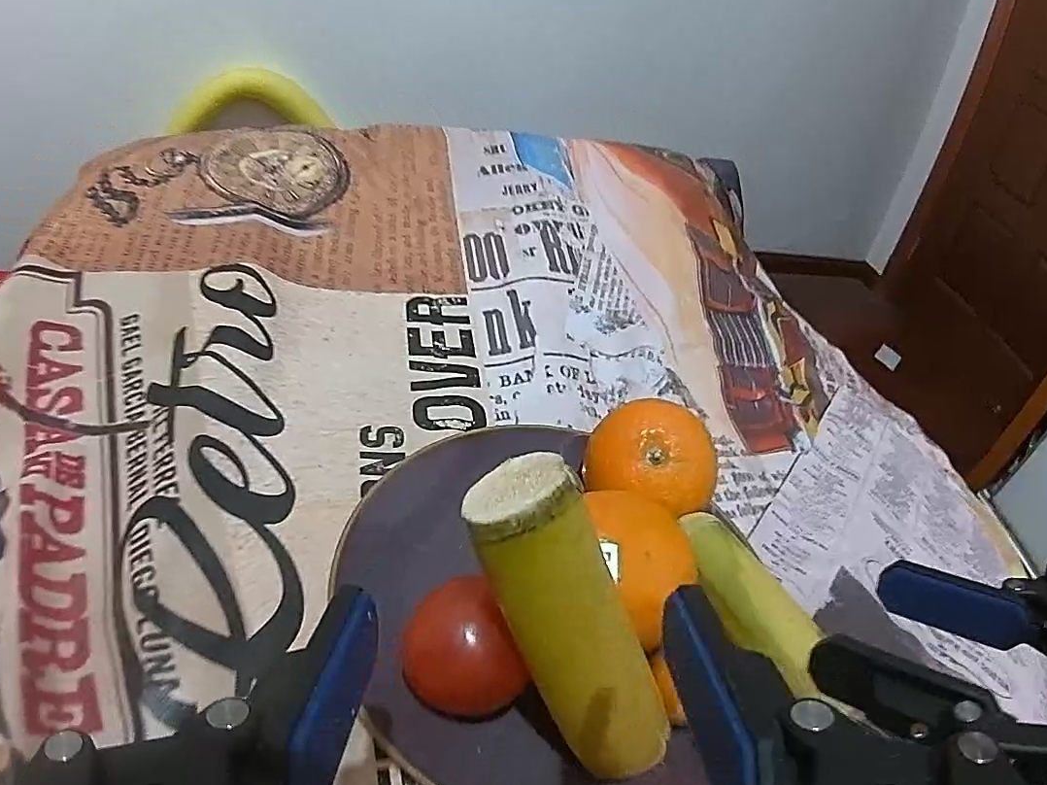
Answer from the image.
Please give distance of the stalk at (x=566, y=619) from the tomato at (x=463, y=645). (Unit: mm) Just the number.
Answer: 38
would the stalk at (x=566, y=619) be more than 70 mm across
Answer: No
